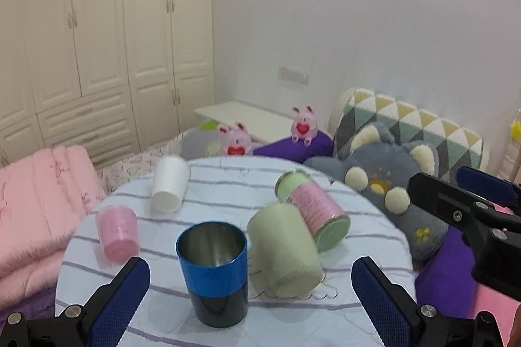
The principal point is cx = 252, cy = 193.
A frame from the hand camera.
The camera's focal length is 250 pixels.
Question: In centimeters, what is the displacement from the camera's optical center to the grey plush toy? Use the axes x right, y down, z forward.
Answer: (47.2, -7.2, 80.5)

